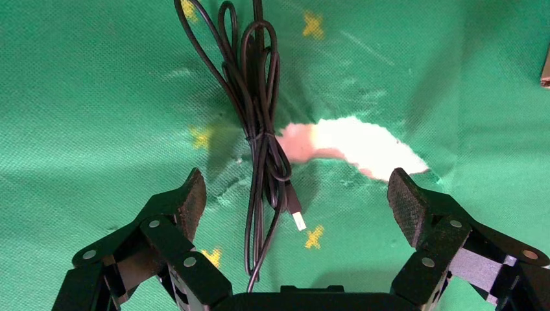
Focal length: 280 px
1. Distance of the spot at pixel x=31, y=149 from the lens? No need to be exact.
around 15 centimeters
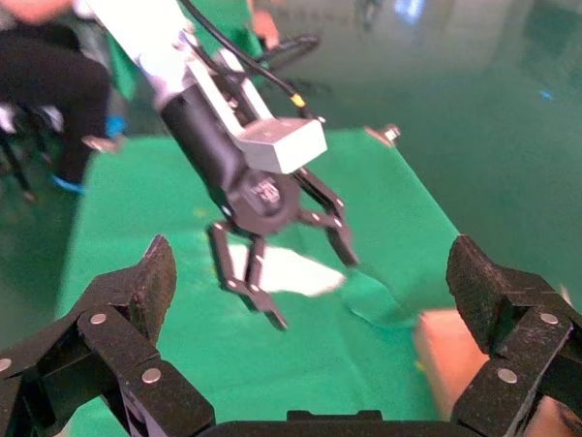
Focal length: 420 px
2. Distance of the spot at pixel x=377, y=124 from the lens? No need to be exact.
around 205 centimeters
